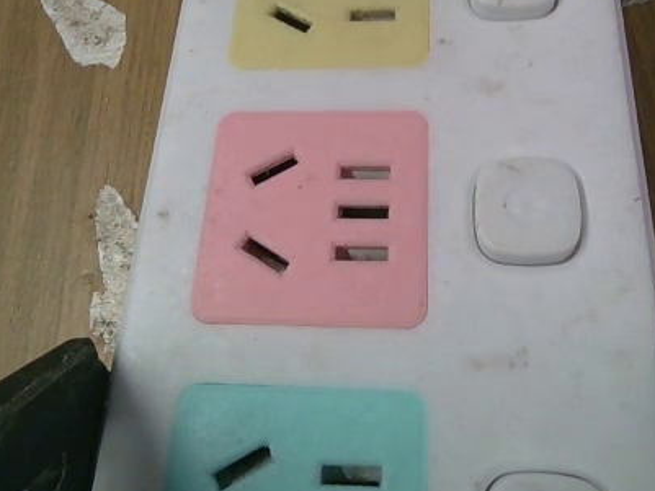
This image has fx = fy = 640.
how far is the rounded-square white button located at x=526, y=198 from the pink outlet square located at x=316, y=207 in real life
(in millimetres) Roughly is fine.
About 31 millimetres, straight-line.
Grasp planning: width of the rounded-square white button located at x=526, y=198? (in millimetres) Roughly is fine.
I'd say 15 millimetres.
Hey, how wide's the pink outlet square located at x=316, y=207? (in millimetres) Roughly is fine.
About 33 millimetres.
